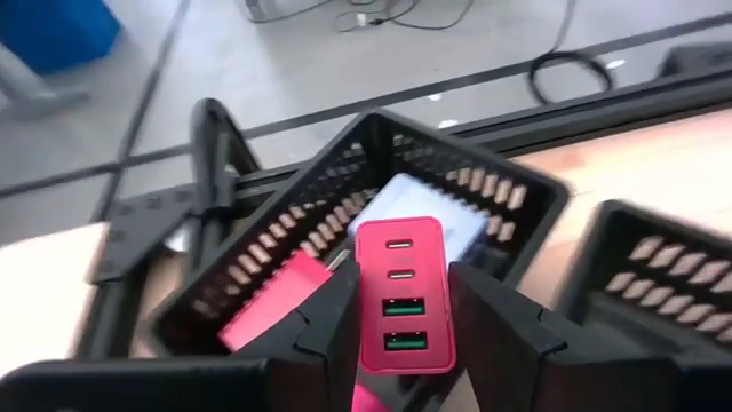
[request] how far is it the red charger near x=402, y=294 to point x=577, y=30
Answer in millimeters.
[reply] roughly 1953 millimeters
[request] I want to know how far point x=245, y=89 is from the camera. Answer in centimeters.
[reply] roughly 185.7 centimeters
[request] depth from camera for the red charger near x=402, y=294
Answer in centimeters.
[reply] roughly 10.0 centimeters
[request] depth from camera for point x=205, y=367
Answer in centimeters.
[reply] roughly 3.5 centimeters
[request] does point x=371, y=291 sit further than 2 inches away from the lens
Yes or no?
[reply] yes
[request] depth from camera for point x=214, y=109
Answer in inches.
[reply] roughly 10.0 inches
